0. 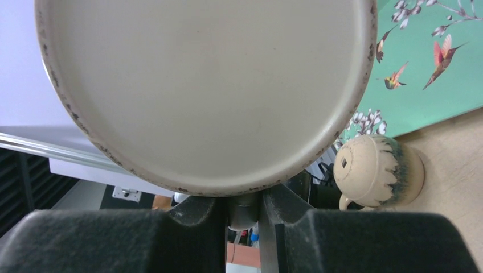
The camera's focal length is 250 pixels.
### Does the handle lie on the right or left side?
right

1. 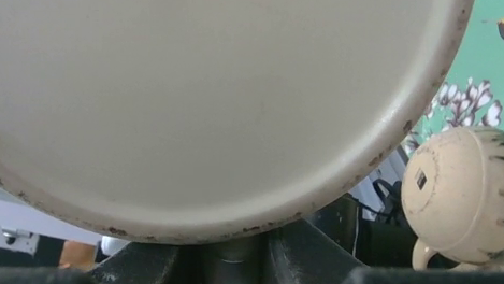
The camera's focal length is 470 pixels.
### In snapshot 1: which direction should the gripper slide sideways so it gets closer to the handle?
right

